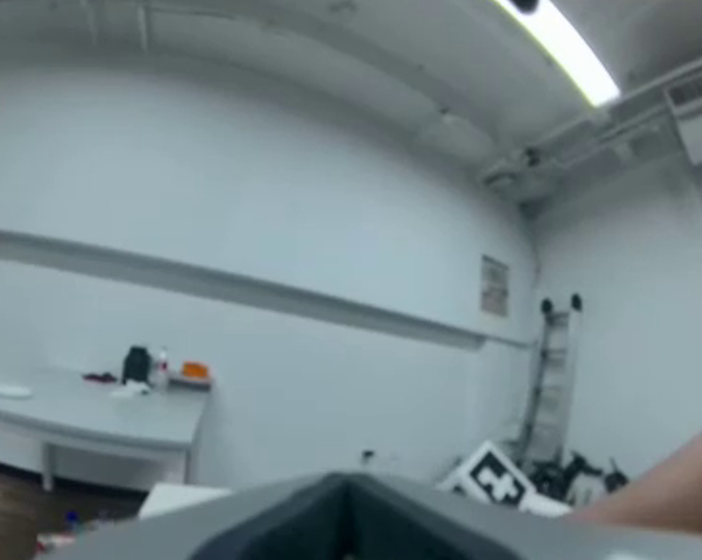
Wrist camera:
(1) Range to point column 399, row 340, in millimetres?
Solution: It's about 2174 millimetres away.
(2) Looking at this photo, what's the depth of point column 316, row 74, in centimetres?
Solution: 206.6 centimetres from the camera.
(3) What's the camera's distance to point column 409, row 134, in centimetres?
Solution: 252.7 centimetres or so.
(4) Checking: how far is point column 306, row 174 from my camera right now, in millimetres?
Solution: Point column 306, row 174 sits about 1999 millimetres away.
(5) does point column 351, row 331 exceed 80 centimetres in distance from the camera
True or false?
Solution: True
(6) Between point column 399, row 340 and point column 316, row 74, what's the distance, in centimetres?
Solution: Around 215.4 centimetres, point to point.
